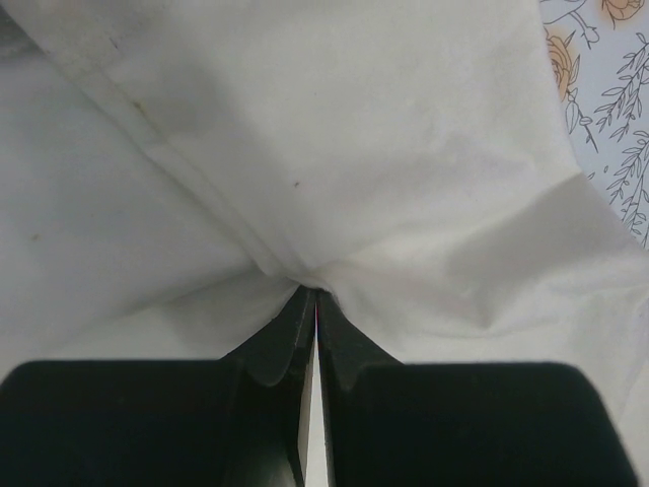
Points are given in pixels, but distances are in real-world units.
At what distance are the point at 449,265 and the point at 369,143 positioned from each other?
6.3 centimetres

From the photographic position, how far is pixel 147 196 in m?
0.13

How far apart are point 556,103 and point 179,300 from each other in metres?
0.16

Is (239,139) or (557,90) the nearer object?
(239,139)

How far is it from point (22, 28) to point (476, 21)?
0.13 meters

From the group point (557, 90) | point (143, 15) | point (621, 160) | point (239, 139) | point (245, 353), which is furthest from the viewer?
point (621, 160)

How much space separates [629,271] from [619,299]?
19 millimetres

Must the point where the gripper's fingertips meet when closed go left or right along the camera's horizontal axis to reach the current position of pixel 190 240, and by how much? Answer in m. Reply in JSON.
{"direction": "left", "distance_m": 0.041}

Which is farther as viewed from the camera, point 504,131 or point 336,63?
point 504,131

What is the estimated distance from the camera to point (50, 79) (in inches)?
4.24

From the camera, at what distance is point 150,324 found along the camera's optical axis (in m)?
0.14

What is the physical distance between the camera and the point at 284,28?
0.12m

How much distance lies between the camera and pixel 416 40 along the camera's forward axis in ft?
0.42

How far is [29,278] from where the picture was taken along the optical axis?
0.407ft

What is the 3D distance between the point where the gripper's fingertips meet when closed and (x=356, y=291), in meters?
0.02

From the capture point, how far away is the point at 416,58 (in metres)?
0.13

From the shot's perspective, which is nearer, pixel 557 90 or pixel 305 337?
pixel 305 337

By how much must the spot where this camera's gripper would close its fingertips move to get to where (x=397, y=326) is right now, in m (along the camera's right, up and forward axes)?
(0.034, -0.014, 0.013)

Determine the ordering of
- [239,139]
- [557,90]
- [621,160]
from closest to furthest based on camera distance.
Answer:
[239,139]
[557,90]
[621,160]

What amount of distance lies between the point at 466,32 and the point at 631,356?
200 millimetres

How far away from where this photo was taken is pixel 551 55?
142 mm

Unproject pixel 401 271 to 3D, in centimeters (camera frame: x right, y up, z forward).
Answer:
(3.4, -1.0, 16.0)

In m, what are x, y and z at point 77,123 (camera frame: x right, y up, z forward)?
(-0.069, 0.036, 0.113)

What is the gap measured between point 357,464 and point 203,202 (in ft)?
0.36

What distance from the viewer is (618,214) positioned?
0.592 ft

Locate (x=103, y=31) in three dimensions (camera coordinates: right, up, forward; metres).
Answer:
(-0.057, 0.058, 0.105)

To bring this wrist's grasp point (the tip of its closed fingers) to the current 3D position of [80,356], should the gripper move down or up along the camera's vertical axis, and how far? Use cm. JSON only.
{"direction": "down", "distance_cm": 2.1}
